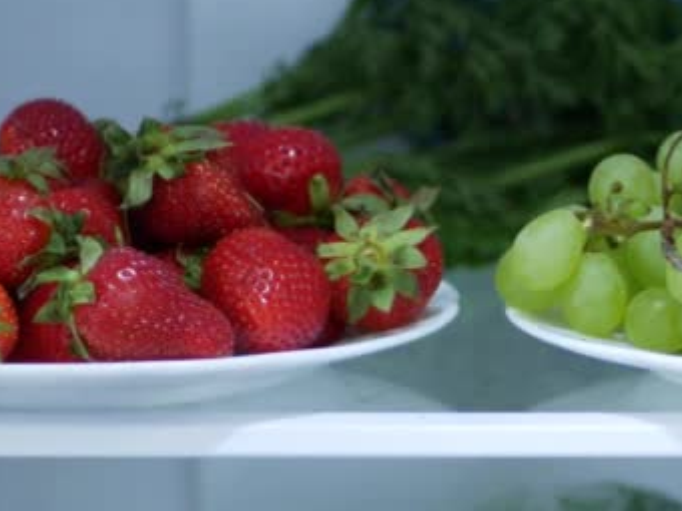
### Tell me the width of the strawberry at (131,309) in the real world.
1.0 in.

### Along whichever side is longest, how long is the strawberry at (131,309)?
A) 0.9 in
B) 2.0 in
B

